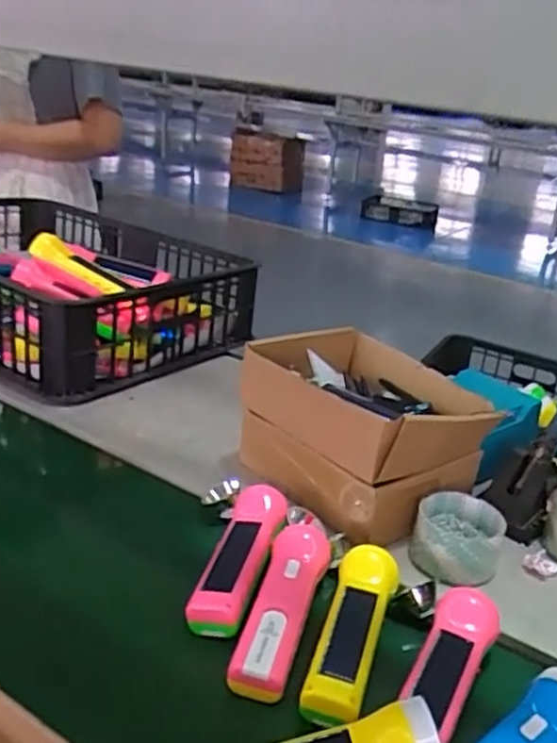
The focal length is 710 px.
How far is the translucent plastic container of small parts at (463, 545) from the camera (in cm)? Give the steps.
Opposite edges: (410, 538), (504, 538)
Real size ≈ 9.0 cm
Size in pixels = 504 - 410 = 94 px
Depth = focal length · real size / size in pixels = 710 · 9.0 / 94 = 68.0 cm
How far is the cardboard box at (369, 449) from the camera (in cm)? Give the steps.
Opposite edges: (243, 350), (473, 485)
Real size ≈ 29.2 cm
Size in pixels = √((473 - 243)² + (485 - 350)²) = 267 px
Depth = focal length · real size / size in pixels = 710 · 29.2 / 267 = 77.6 cm
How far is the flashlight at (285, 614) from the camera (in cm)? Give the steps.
Opposite edges: (310, 523), (249, 699)
Real size ≈ 15.1 cm
Size in pixels = √((310 - 249)² + (699 - 523)²) = 186 px
Depth = focal length · real size / size in pixels = 710 · 15.1 / 186 = 57.6 cm
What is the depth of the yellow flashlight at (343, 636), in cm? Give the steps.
Opposite edges: (377, 546), (322, 726)
Real size ≈ 14.9 cm
Size in pixels = √((377 - 322)² + (726 - 546)²) = 188 px
Depth = focal length · real size / size in pixels = 710 · 14.9 / 188 = 56.3 cm
